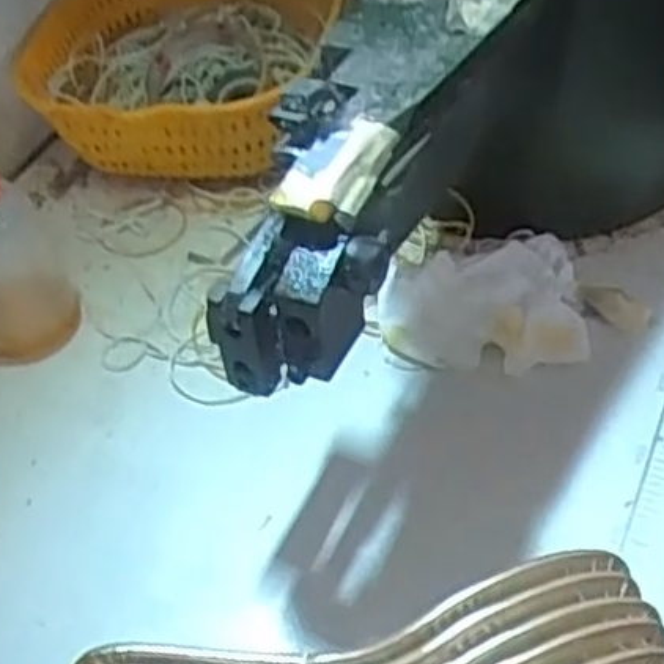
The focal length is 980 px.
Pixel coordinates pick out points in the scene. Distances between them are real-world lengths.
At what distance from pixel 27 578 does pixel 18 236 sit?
7.25 inches

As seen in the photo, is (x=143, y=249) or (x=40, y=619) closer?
(x=40, y=619)

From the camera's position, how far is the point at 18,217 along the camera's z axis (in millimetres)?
533

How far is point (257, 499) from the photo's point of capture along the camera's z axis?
1.619 feet

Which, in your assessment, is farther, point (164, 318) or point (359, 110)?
point (164, 318)

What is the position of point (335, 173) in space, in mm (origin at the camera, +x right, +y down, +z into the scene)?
(1, -59, 368)

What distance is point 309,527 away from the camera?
475 millimetres

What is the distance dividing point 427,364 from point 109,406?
17.6 centimetres

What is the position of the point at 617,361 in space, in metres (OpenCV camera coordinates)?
(0.155, 0.016, 0.535)

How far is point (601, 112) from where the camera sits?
24.13 inches

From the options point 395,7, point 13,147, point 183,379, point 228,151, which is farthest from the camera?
point 13,147

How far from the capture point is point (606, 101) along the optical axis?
604mm

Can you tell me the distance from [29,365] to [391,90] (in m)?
0.286

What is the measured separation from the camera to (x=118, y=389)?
21.50 inches

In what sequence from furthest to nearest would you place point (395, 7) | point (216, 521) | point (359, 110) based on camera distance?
1. point (216, 521)
2. point (395, 7)
3. point (359, 110)

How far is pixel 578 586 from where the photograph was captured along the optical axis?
370 mm

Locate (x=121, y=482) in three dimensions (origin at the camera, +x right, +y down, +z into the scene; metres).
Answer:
(-0.108, 0.077, 0.501)

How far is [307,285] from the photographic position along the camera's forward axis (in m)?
0.356

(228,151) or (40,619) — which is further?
(228,151)

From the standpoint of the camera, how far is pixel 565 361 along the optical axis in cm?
53.3

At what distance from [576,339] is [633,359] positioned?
3.3 centimetres

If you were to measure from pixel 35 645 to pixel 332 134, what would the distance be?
26.6 cm

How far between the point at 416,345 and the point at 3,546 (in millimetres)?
240
